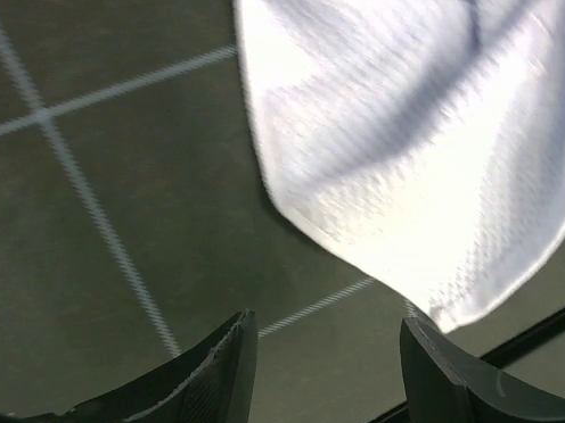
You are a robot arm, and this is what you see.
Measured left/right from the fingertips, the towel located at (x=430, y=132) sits 4.5 cm to the right.
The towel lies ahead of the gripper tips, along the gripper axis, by 9.5 cm.
